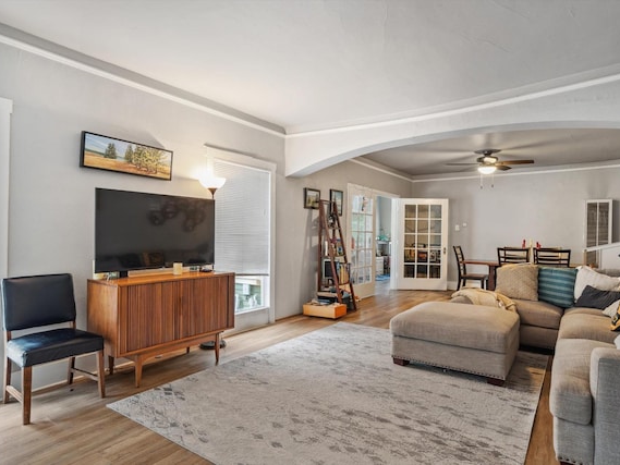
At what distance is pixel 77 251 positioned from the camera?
324 centimetres

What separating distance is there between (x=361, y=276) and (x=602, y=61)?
16.0ft

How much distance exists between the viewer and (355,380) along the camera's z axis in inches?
127

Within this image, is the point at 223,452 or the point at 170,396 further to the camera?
the point at 170,396

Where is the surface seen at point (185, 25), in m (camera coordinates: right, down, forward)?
(-0.85, -1.42, 2.71)

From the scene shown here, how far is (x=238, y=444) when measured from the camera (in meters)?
2.27

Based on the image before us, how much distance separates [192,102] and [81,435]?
122 inches

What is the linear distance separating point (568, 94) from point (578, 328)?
2.06 metres

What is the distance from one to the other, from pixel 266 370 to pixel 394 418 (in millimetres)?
1289

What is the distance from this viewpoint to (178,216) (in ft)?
12.4

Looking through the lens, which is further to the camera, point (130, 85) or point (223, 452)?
point (130, 85)

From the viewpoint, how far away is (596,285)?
3.90 metres

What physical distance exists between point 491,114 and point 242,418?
140 inches

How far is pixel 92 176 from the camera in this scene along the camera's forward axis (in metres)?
3.33

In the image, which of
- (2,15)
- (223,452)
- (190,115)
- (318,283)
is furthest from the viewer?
(318,283)

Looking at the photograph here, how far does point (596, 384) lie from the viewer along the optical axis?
6.37 ft

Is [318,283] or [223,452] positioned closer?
[223,452]

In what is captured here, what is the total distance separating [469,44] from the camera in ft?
9.28

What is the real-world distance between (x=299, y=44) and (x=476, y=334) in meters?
2.69

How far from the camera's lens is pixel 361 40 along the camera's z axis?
2.85 metres

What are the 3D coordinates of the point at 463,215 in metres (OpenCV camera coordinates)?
(3.44, -0.39, 8.66)

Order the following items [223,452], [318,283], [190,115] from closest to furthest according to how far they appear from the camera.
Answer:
[223,452] < [190,115] < [318,283]

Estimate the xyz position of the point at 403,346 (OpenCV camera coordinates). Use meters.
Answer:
(0.86, 1.04, 3.54)
